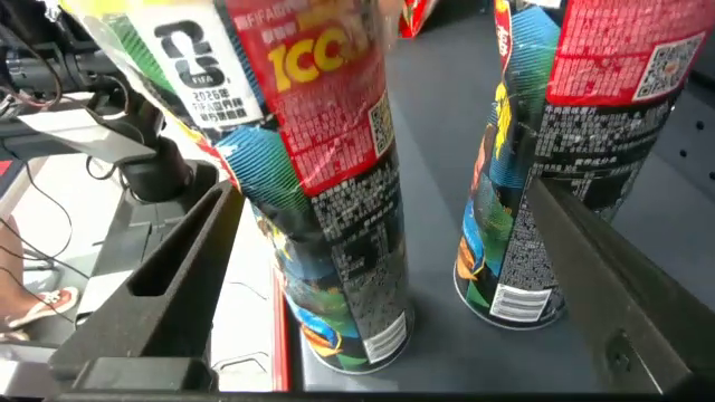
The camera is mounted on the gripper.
the back can at x=549, y=168 or the spot at x=463, y=182 farther away = The spot at x=463, y=182.
the spot at x=456, y=174 or the spot at x=356, y=45 farther away = The spot at x=456, y=174.
the spot at x=239, y=108 or the spot at x=438, y=45 farther away = The spot at x=438, y=45.
